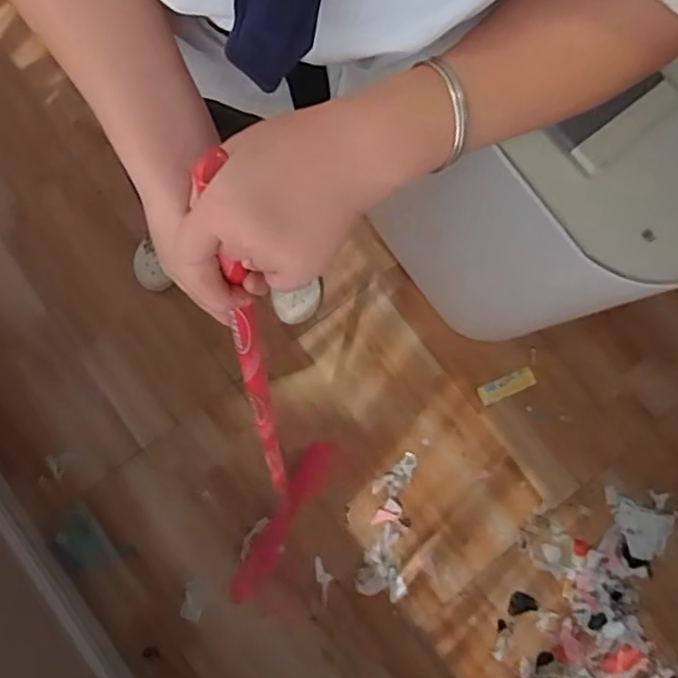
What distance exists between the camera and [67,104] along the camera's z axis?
1292mm

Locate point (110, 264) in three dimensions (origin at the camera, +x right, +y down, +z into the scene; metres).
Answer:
(-0.503, -0.165, 1.295)

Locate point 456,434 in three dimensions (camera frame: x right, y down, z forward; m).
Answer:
(0.234, 0.191, 1.325)

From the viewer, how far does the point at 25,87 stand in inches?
50.63

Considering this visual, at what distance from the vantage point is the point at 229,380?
1.294m

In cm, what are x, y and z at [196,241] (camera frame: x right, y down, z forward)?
(-7.9, -5.4, 32.8)

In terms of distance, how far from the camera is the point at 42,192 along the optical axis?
1.272 meters

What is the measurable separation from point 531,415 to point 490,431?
0.294 feet

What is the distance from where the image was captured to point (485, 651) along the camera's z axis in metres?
1.259

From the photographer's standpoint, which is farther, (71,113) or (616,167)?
(71,113)

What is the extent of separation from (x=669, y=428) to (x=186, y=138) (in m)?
1.281

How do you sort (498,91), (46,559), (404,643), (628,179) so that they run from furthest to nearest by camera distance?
(404,643) → (46,559) → (628,179) → (498,91)

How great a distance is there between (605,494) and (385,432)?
17.91 inches

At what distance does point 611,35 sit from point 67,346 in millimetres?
1186

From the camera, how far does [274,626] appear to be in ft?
3.941

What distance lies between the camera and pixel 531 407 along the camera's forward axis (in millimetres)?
1336

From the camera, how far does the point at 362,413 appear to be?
128.2 centimetres

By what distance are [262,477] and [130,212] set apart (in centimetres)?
63.5

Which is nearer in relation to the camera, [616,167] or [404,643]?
[616,167]

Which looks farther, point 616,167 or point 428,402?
point 428,402

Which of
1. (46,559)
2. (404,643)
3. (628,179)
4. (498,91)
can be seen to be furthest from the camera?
(404,643)

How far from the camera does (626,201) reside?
0.855 m

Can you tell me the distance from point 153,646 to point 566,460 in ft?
2.922
